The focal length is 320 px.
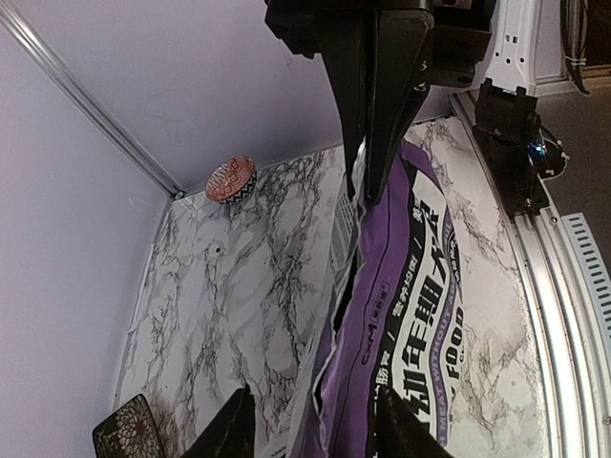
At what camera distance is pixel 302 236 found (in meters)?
0.535

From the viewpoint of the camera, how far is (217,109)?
2.084 feet

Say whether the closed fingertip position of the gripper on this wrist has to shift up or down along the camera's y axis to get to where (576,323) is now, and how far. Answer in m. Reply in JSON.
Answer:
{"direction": "down", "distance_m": 0.054}

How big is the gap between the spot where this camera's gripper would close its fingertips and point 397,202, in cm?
10.9

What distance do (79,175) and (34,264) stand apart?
224 millimetres

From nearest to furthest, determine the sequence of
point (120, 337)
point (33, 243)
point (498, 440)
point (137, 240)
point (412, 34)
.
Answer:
point (412, 34)
point (498, 440)
point (33, 243)
point (120, 337)
point (137, 240)

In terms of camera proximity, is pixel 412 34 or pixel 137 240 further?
pixel 137 240

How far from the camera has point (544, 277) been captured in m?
0.338

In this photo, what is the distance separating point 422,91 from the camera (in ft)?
0.464

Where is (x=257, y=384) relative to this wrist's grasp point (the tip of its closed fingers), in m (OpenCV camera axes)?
(-0.079, 0.159, 0.331)

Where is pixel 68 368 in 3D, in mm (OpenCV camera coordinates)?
(-464, 253, 457)

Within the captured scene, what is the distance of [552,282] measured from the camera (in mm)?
333

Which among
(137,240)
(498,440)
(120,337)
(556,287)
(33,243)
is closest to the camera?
(498,440)

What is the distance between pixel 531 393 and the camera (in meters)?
0.276

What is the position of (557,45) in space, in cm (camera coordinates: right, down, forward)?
(49.0, -38.0, 43.5)

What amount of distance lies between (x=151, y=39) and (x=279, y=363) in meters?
0.622

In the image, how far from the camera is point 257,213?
0.614 metres

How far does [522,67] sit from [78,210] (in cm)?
80.6

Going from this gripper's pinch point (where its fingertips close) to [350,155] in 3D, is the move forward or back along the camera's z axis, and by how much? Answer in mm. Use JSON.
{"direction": "forward", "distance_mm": 34}

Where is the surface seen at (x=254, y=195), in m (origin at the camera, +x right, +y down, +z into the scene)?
(-0.117, -0.083, 0.648)

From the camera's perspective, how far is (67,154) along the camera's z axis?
541mm

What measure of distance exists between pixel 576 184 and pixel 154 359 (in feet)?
2.558

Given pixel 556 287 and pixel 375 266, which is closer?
pixel 375 266

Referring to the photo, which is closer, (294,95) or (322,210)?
(322,210)

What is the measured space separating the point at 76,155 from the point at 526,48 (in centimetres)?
82.6

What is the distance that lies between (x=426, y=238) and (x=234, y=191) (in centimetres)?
48.6

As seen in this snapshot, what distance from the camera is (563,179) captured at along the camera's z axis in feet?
1.269
